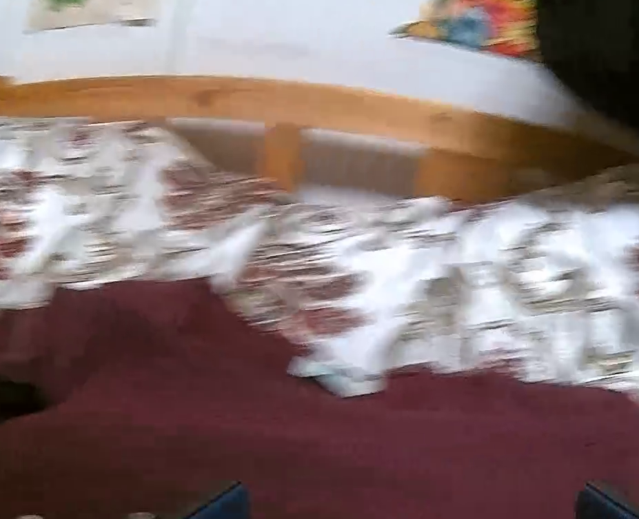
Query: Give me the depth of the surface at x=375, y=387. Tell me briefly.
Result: Measured from the camera, the surface at x=375, y=387 is 0.292 meters away.
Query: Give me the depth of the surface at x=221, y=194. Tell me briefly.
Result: Measured from the camera, the surface at x=221, y=194 is 0.570 meters away.
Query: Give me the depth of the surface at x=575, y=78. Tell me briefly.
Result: Measured from the camera, the surface at x=575, y=78 is 0.357 meters away.
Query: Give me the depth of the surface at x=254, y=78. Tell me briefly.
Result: Measured from the camera, the surface at x=254, y=78 is 0.589 meters away.
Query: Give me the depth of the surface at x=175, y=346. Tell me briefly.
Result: Measured from the camera, the surface at x=175, y=346 is 0.305 meters away.
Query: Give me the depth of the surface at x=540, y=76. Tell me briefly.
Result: Measured from the camera, the surface at x=540, y=76 is 0.580 meters away.
